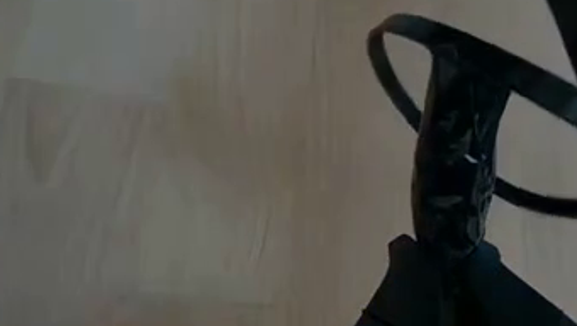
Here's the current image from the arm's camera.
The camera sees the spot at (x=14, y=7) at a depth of 178 mm.
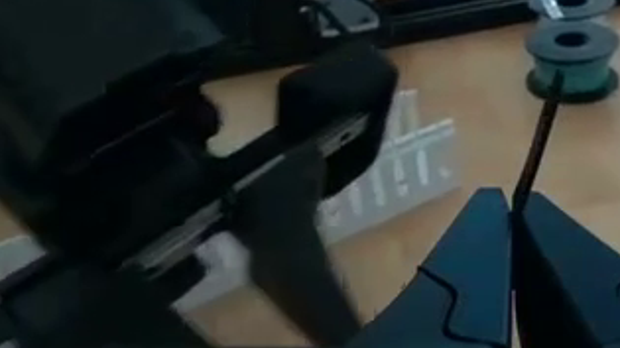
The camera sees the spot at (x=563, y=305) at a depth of 67 mm.
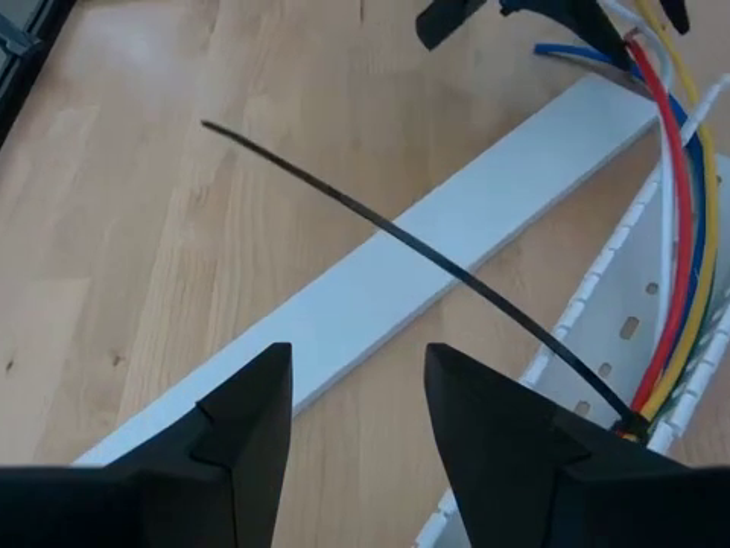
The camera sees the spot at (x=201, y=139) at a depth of 347 mm.
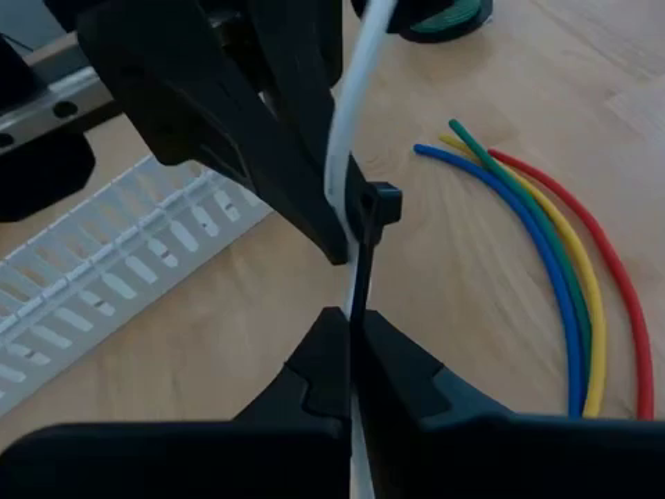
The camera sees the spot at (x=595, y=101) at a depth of 248 mm.
